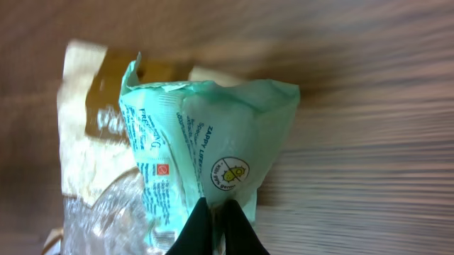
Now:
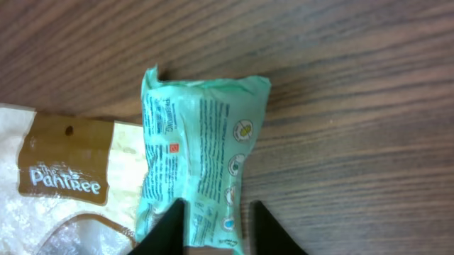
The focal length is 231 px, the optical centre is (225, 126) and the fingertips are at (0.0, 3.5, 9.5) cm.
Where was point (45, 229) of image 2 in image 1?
[107, 177]
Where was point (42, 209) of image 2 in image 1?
[106, 155]
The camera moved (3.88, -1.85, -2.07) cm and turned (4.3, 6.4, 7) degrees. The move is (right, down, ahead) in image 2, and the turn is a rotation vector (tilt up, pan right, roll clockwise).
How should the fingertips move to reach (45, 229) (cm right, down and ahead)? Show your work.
Same point in image 1: (107, 177)
Lens distortion: small
With the camera's turn undone = (107, 177) rotated by (-4.3, -6.4, -7) degrees = (78, 217)
Shift in x = 78 - 45 = 33 px
Pixels from centre = 78 - 225 = -147 px
Depth = (focal length * move right - pixels from centre * move ahead) / shift = (231 * 3.88 - (-147) * (-2.07)) / 33 = (896.28 - 304.29) / 33 = 591.99 / 33 = 17.9 cm
Right of the camera ≈ -14.1 cm
Down from the camera ≈ 8.1 cm
From the fingertips = (right, down, depth) - fingertips = (-14.1, 8.1, 17.9) - (0.0, 3.5, 9.5) = (-14.1, 4.6, 8.4) cm
Is that point where the fingertips would close? no
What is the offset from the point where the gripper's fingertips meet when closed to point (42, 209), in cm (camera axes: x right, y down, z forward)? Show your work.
Same point in image 1: (106, 155)
Lens distortion: small
With the camera's turn undone = (106, 155) rotated by (-4.3, -6.4, -7) degrees = (75, 193)
Shift in x = 75 - 42 = 33 px
Pixels from centre = 75 - 225 = -150 px
Depth = (focal length * move right - pixels from centre * move ahead) / shift = (231 * 3.88 - (-150) * (-2.07)) / 33 = (896.28 - 310.5) / 33 = 585.78 / 33 = 17.8 cm
Right of the camera = (x - centre x) * depth / focal length = (42 - 225) * 17.8 / 231 = -14.1 cm
Down from the camera = (y - centre y) * depth / focal length = (209 - 126) * 17.8 / 231 = 6.4 cm
From the fingertips = (right, down, depth) - fingertips = (-14.1, 6.4, 17.8) - (0.0, 3.5, 9.5) = (-14.1, 2.9, 8.3) cm
Is that point where the fingertips would close? no
